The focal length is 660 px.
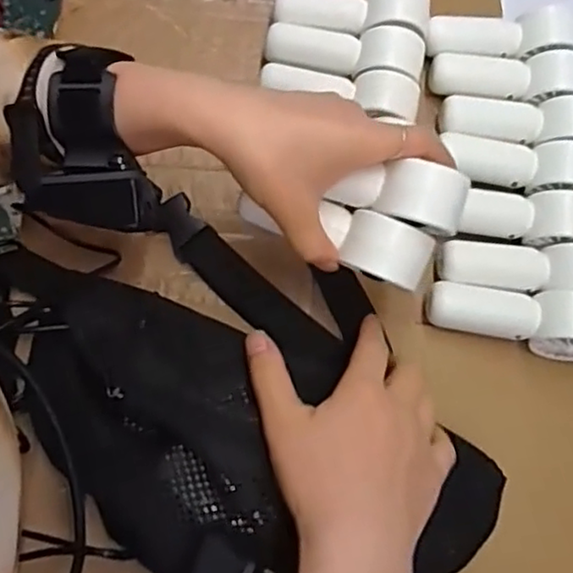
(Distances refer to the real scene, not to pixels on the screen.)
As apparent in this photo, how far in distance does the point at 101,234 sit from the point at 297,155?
6.51 inches

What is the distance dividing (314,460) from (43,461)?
177mm

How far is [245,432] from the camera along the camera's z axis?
334 mm

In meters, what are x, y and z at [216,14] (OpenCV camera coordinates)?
(-0.053, -0.206, 0.486)

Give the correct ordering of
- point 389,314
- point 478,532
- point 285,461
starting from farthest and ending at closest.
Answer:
1. point 389,314
2. point 478,532
3. point 285,461

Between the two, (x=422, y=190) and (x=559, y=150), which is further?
(x=559, y=150)

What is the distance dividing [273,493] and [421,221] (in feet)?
0.512

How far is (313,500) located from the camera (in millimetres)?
298

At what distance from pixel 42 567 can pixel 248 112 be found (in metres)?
0.292

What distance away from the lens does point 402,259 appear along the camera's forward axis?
357mm

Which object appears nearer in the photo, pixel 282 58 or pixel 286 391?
pixel 286 391

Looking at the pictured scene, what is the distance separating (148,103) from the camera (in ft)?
1.061

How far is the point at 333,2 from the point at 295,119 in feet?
0.595

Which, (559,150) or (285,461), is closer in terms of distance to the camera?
(285,461)

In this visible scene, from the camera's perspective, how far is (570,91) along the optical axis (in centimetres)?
46.0

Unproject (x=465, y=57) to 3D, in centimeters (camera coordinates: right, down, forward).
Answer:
(13.0, -16.6, 48.0)

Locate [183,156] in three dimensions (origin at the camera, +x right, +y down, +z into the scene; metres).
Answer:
(-0.072, -0.090, 0.450)

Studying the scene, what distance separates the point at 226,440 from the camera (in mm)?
335

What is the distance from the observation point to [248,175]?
1.108 feet

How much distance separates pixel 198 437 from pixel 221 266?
12.5cm

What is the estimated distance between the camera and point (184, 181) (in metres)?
0.455

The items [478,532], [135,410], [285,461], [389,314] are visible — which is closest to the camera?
[285,461]

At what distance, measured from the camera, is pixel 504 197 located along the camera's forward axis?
451mm
